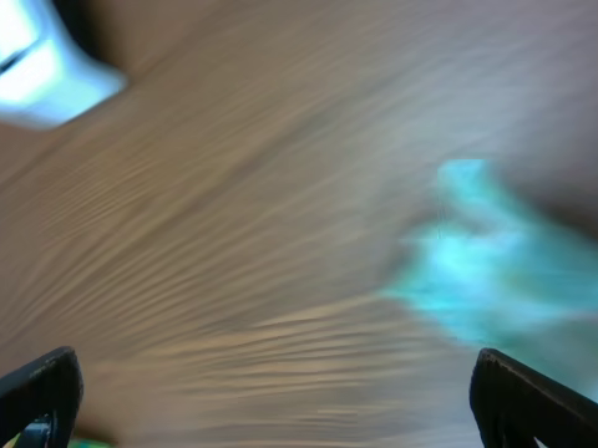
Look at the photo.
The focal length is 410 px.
Input: Find the depth of the spot at pixel (155, 111).
[a] 65.9 centimetres
[b] 298.7 centimetres
[c] 140.3 centimetres
[d] 31.0 centimetres
Output: d
Input: How far away does the spot at pixel (426, 415) sit from the point where this was shot?
[a] 24.6 centimetres
[b] 12.8 centimetres
Output: a
Input: Which of the spot at pixel (525, 422) and the spot at pixel (403, 344) is at the front, depth-wise?
[a] the spot at pixel (403, 344)
[b] the spot at pixel (525, 422)
Output: b
Input: Of the spot at pixel (455, 186) and the spot at pixel (254, 224), is the latter farther from the camera?
[a] Yes
[b] No
Output: a
Input: Find the distance between the spot at pixel (578, 224) and the camera.
[a] 20.4 centimetres
[b] 69.9 centimetres
[c] 37.8 centimetres
Output: a
